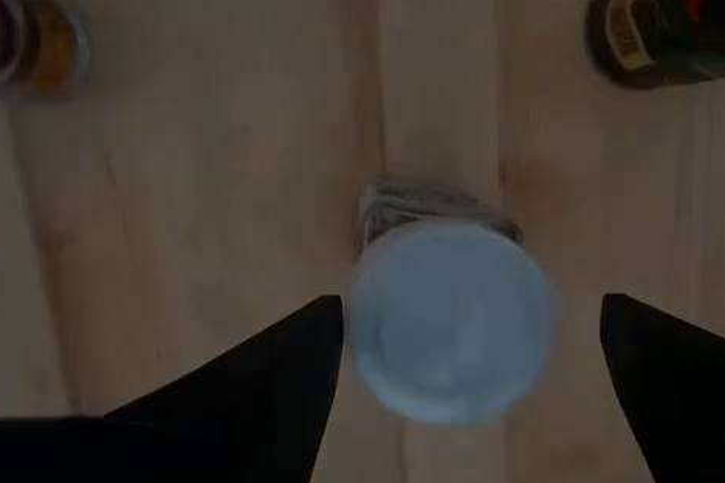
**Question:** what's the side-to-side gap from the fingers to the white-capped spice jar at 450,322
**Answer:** left by 6 mm

